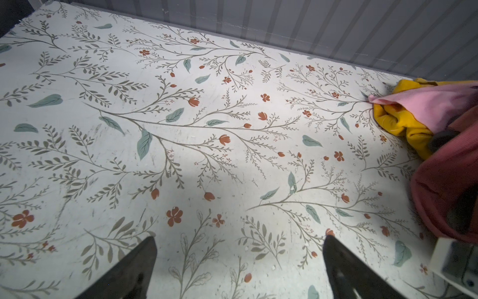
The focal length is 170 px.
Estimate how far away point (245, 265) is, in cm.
16.3
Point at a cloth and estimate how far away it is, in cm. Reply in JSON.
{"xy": [435, 104], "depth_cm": 26.3}
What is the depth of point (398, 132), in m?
0.29
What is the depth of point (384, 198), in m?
0.23
